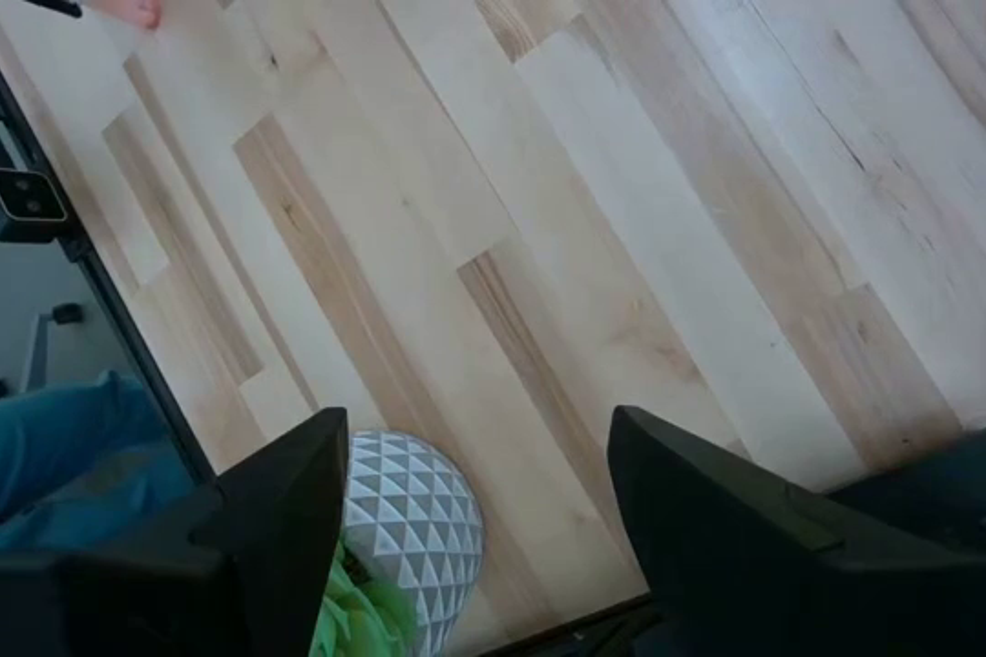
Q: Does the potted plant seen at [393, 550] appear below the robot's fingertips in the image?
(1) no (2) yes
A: 2
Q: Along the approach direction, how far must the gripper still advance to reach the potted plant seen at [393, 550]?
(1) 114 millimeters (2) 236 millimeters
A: 1
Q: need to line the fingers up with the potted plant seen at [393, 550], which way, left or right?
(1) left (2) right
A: 1
